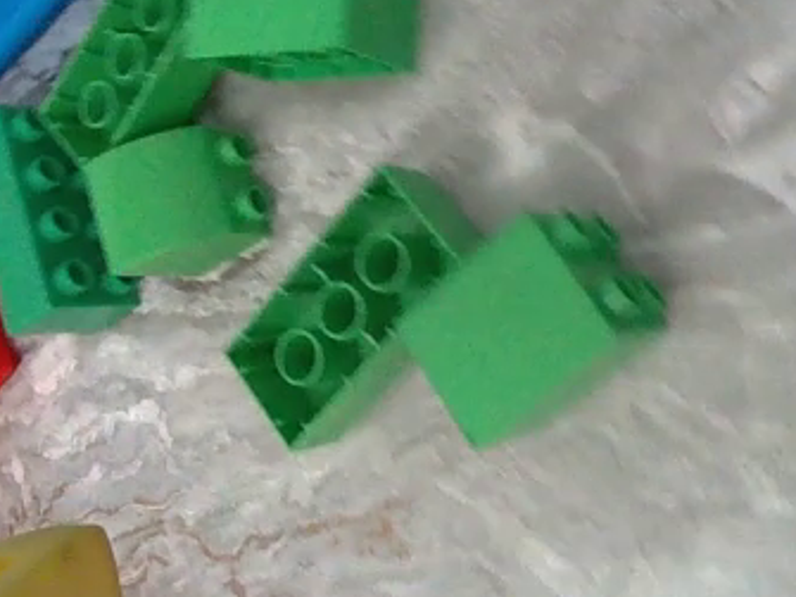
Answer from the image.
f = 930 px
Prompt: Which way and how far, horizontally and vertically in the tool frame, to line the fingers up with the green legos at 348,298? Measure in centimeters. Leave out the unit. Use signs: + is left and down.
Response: [+3.2, +3.9]

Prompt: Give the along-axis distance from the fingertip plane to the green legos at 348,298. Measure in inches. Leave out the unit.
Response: 4.7

